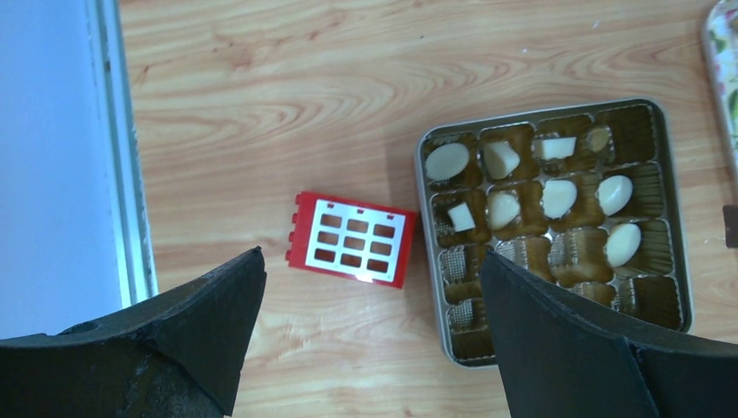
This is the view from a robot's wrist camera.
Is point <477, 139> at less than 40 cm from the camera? Yes
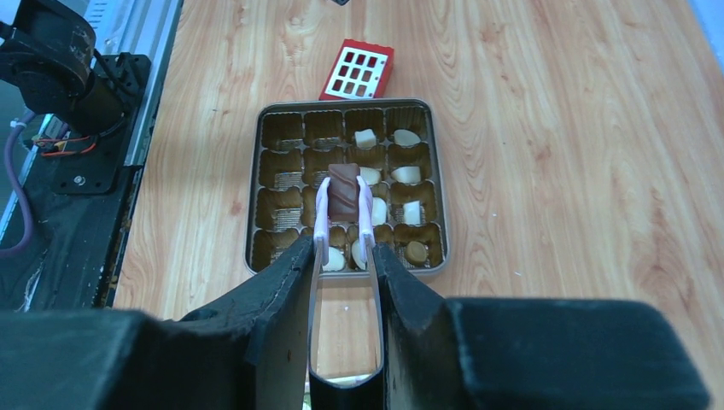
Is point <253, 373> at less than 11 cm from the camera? Yes
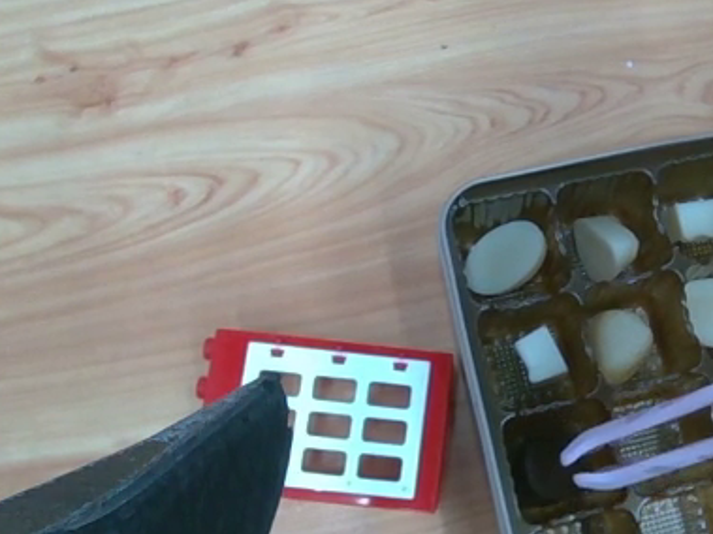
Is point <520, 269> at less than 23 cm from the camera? No
